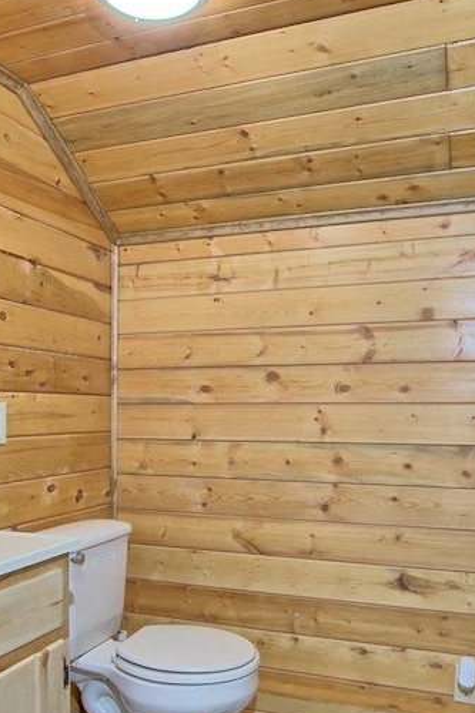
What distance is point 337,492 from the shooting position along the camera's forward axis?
2396mm

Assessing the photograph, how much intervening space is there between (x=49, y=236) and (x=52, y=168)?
0.75ft

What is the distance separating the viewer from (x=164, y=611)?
8.45 ft

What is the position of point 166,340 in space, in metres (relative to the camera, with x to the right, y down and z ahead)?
(-0.28, -0.06, 2.67)

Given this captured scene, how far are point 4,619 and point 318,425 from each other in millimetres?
1375

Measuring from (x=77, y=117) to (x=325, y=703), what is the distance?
2.16m

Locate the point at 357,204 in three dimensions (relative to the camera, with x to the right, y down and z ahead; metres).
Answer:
(0.41, -0.52, 2.44)

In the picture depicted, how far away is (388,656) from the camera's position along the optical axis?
7.50 ft

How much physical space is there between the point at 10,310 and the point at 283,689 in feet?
5.31

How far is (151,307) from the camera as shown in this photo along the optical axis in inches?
106

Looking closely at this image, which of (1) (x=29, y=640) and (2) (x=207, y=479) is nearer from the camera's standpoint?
(1) (x=29, y=640)

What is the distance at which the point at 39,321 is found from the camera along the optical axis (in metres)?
2.27

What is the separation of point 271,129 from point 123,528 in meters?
1.39

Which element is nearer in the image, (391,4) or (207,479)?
(391,4)

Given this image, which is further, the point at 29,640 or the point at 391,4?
the point at 391,4

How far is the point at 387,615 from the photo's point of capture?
2.30 meters

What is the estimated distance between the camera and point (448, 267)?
2.34m

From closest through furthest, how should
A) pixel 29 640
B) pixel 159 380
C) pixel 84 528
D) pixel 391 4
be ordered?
pixel 29 640 < pixel 391 4 < pixel 84 528 < pixel 159 380

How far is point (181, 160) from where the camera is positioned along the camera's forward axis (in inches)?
94.0

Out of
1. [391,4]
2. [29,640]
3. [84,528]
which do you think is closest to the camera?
[29,640]

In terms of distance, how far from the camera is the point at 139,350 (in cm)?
271

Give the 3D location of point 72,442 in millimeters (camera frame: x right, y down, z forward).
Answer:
(-595, 313, 2430)

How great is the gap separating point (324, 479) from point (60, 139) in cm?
148
